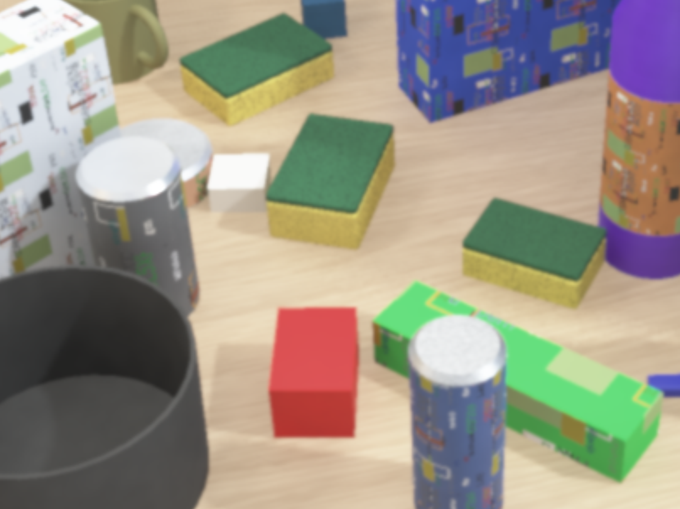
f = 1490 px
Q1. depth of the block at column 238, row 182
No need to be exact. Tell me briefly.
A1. About 1.09 metres.

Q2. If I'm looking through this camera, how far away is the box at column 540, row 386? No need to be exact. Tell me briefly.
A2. About 0.90 metres from the camera.

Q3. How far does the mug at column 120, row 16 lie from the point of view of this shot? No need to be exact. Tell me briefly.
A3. Around 1.20 metres.

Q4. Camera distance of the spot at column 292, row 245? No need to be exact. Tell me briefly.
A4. Roughly 1.07 metres from the viewpoint.

